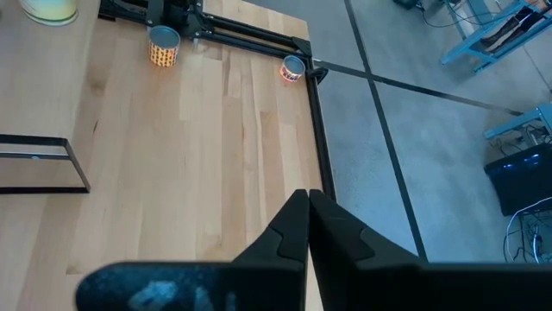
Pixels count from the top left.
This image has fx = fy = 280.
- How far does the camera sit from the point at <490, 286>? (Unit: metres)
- It's roughly 0.034 m from the lens.
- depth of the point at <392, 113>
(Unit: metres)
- Looks like 2.328 m.
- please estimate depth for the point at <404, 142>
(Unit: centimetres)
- Roughly 223.4 cm from the viewpoint.
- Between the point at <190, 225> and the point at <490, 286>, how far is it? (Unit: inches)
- 20.7 in
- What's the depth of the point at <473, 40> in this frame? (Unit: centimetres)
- Maybe 285.9 cm.
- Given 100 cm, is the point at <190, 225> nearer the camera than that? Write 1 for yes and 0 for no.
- 1
